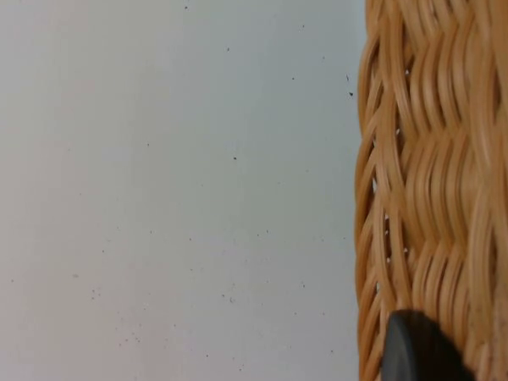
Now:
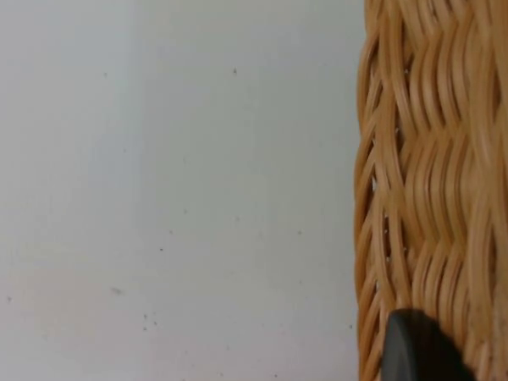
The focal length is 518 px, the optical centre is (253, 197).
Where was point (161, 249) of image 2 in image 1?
[102, 252]
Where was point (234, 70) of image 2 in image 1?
[145, 143]
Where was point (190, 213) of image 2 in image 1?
[120, 230]
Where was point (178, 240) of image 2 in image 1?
[112, 246]
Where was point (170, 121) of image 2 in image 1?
[106, 175]
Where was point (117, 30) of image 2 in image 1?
[72, 123]
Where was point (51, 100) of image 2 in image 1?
[34, 166]
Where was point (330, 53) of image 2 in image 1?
[206, 130]
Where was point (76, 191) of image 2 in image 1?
[50, 219]
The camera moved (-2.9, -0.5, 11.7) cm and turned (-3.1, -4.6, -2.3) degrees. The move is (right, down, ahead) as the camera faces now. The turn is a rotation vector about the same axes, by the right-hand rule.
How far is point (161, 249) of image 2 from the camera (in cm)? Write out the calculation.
Match in image 1: (102, 252)
Lens distortion: small
With the camera's turn undone = (102, 252) rotated by (3.1, 4.6, 2.3) degrees = (145, 218)
Parallax in y = 218 - 249 = -31 px
Pixels from centre = 218 - 197 = 21 px
Depth = (focal length × move down - pixels from centre × move ahead) / parallax = (518 × (-0.5) - 21 × 11.7) / (-31) = (-259 - 245.7) / (-31) = -504.7 / (-31) = 16.3 cm
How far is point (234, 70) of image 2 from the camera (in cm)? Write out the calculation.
Match in image 1: (145, 143)
Lens distortion: small
With the camera's turn undone = (145, 143) rotated by (3.1, 4.6, 2.3) degrees = (190, 112)
Parallax in x = 190 - 234 = -44 px
Pixels from centre = 190 - 253 = -63 px
Depth = (focal length × move right - pixels from centre × move ahead) / parallax = (518 × (-2.9) - (-63) × 11.7) / (-44) = (-1502.2 - (-737.1)) / (-44) = -765.1 / (-44) = 17.4 cm
